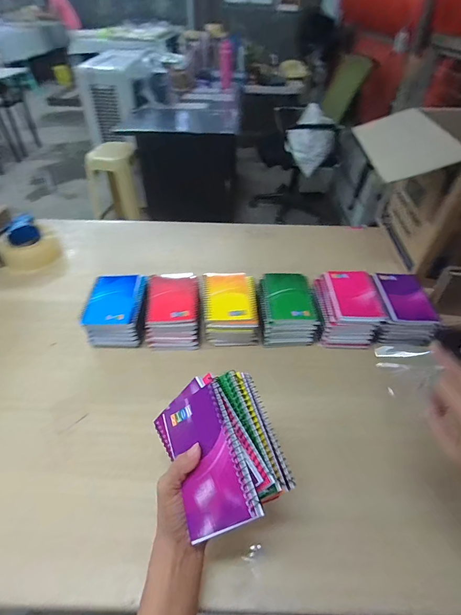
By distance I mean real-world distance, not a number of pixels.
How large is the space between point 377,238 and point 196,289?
1.814 ft

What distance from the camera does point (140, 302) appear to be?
624 mm

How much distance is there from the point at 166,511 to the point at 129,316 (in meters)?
0.342

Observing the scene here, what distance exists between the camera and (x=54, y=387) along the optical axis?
0.562 metres

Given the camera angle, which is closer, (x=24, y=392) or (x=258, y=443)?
(x=258, y=443)

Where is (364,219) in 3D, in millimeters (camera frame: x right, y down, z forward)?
(1033, -679, 2527)

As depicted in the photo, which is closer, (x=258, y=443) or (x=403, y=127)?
(x=258, y=443)

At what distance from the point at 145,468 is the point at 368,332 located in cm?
44.2

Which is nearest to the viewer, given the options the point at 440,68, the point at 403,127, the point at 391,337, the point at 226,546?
the point at 226,546

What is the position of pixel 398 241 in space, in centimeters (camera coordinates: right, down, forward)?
(43.9, -17.3, 85.7)

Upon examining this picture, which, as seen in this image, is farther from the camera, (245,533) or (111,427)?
(111,427)

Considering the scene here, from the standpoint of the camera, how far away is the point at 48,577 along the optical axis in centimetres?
38.5

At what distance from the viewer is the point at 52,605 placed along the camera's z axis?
0.364 m

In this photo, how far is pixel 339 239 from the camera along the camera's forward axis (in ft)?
3.122

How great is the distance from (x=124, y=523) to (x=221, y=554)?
130mm

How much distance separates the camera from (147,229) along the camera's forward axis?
0.873m

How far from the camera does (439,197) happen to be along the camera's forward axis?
26.83 inches

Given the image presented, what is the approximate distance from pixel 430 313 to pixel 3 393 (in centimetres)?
77.9

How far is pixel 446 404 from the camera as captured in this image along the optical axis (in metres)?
0.318

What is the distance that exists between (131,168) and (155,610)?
8.321 ft

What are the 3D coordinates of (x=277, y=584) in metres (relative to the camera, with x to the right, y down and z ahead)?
(0.056, 0.330, 0.392)

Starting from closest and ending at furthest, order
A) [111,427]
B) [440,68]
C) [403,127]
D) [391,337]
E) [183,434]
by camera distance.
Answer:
[183,434], [111,427], [391,337], [403,127], [440,68]

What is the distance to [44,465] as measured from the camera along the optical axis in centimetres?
48.1
